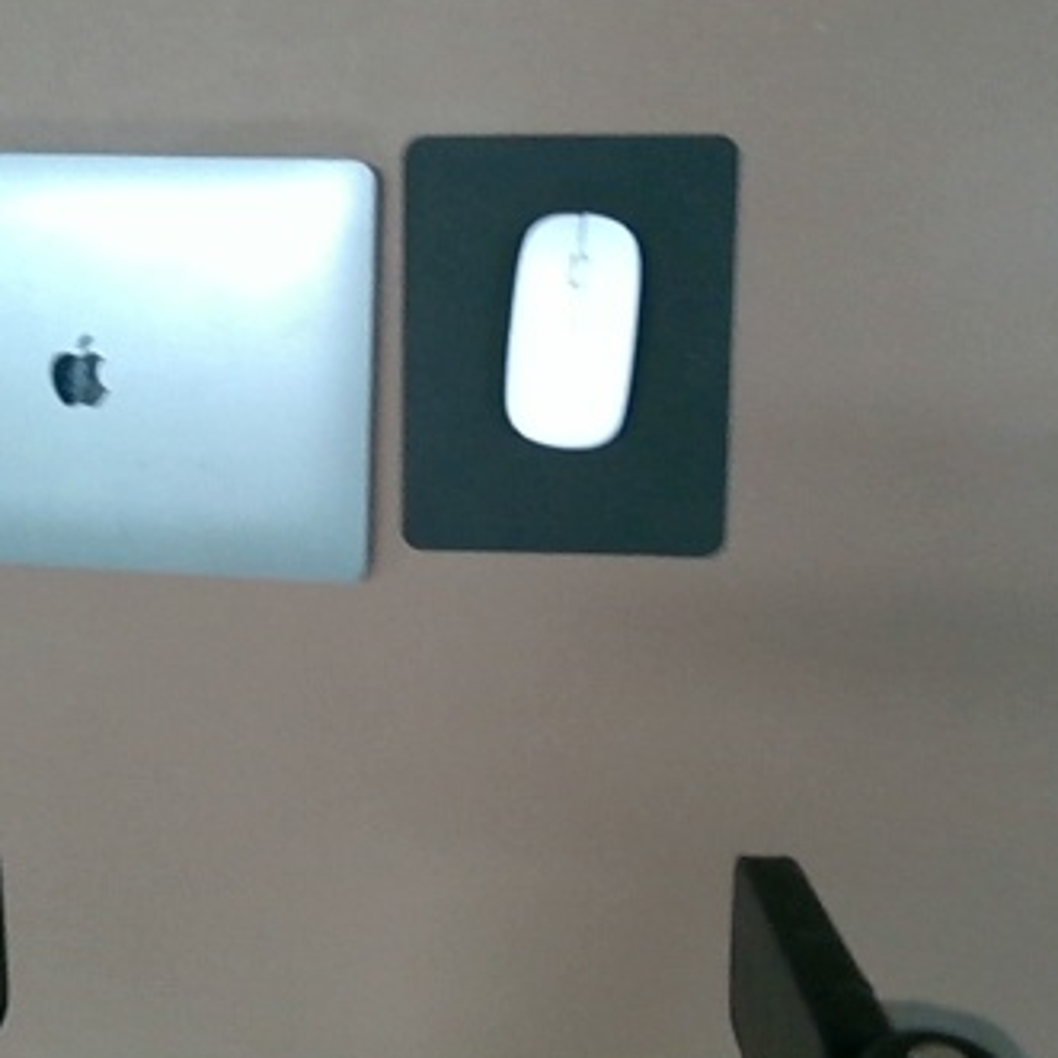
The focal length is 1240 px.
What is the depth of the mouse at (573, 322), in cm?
60.7
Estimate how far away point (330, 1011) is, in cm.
68.3
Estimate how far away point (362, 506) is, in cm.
63.6
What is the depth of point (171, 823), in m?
0.675
